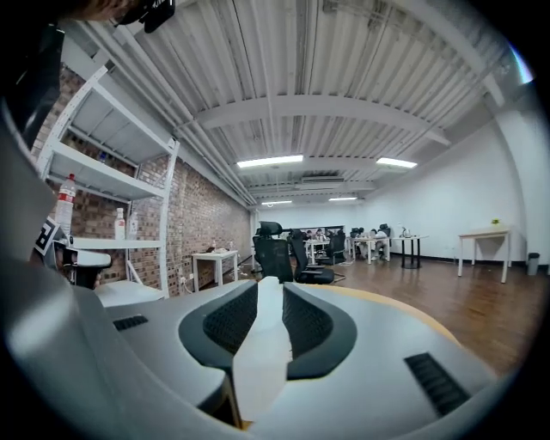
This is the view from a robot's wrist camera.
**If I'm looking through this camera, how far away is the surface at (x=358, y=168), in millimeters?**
The surface at (x=358, y=168) lies at roughly 2873 mm from the camera.

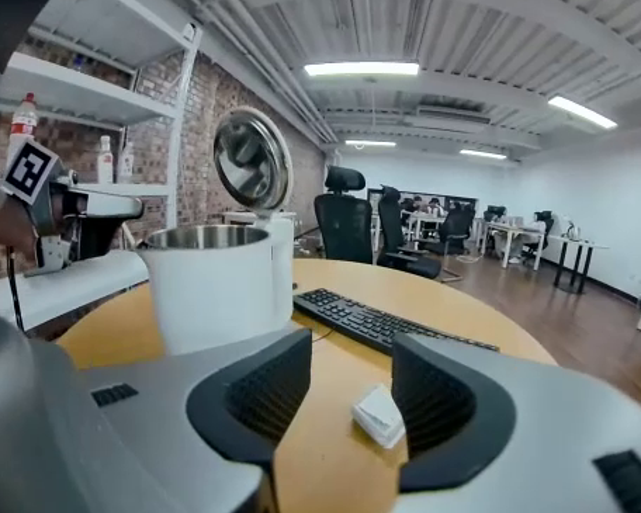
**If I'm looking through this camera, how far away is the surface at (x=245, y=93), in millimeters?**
The surface at (x=245, y=93) lies at roughly 2112 mm from the camera.

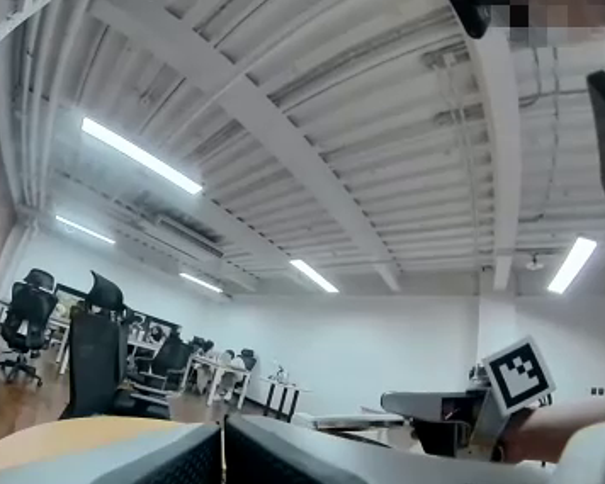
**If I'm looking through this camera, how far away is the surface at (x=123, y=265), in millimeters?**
The surface at (x=123, y=265) lies at roughly 3864 mm from the camera.

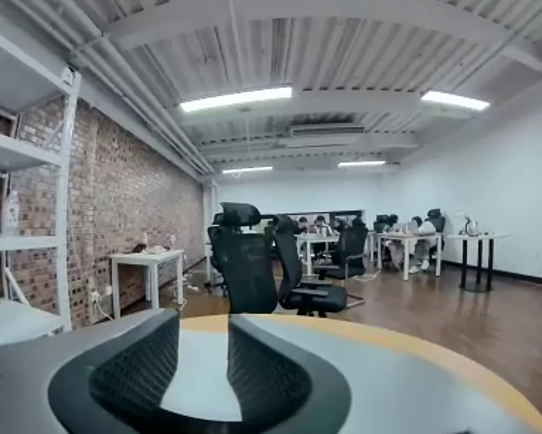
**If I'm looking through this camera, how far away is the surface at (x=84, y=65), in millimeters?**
The surface at (x=84, y=65) lies at roughly 1206 mm from the camera.

